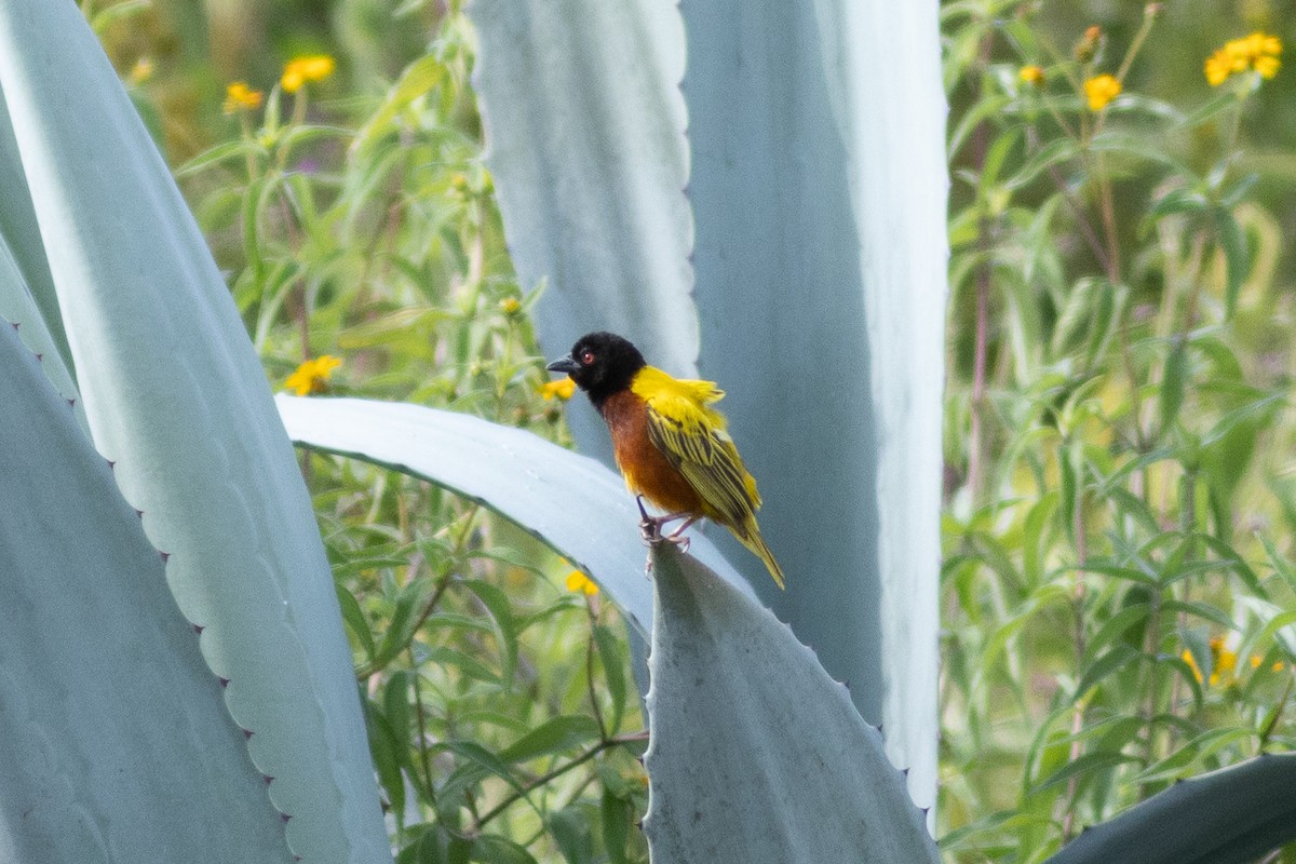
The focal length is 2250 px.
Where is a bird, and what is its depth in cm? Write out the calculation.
Pixel: (667, 443)
Edge pixels: (582, 337), (782, 585)
Apparent span = √((782 - 582)² + (585 - 337)²) = 319 px
True span ≈ 13.5 cm
Distance = focal length · true span / apparent span = 2250 · 13.5 / 319 = 95.2 cm
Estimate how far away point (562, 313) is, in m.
0.992
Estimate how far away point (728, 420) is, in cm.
94.8
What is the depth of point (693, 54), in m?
0.943
